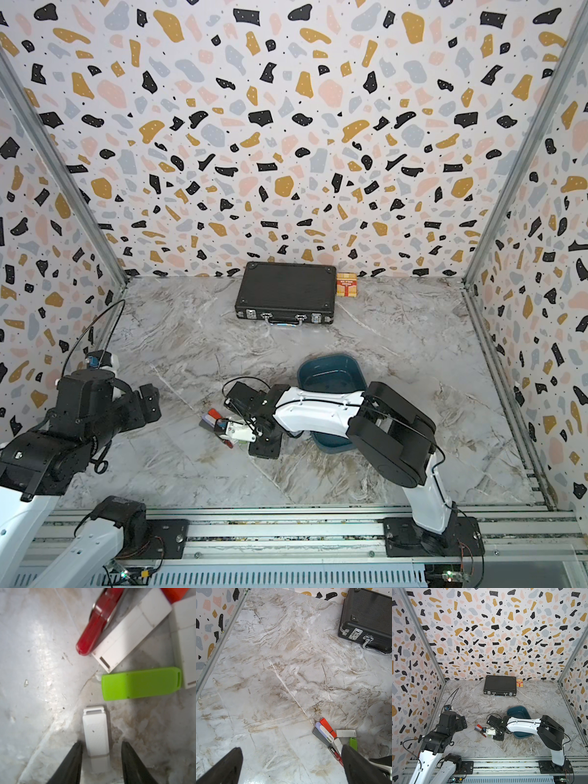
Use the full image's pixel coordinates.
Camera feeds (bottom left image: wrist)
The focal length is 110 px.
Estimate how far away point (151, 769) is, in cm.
10.6
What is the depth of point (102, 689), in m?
0.079
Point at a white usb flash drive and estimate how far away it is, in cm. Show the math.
Pixel: (96, 732)
Edge pixels: (85, 741), (108, 738)
Apparent size = √((108 − 85)² + (741 − 738)²) = 23 px
Actual size ≈ 1.9 cm
Depth = focal length × actual size ÷ apparent size = 110 × 1.9 ÷ 23 = 9.1 cm
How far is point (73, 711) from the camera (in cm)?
8.8
